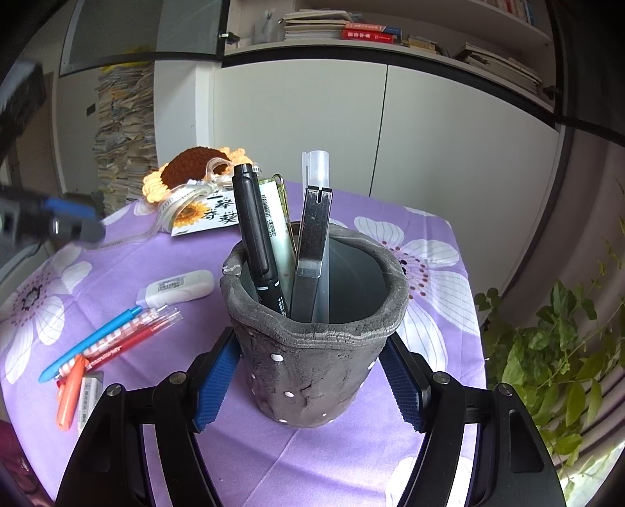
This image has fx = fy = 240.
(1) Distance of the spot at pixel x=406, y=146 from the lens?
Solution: 20.4 in
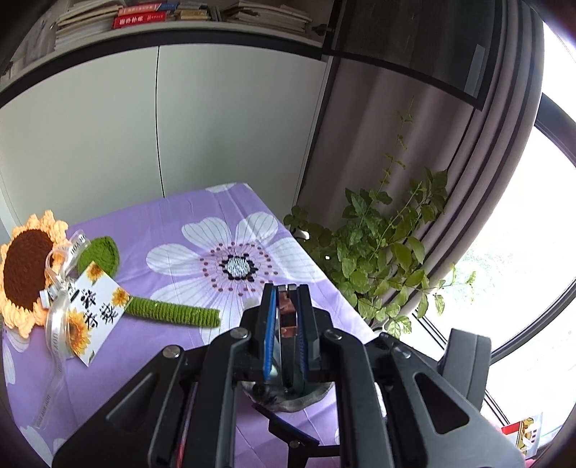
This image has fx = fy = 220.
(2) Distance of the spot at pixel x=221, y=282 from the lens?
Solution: 11.0 in
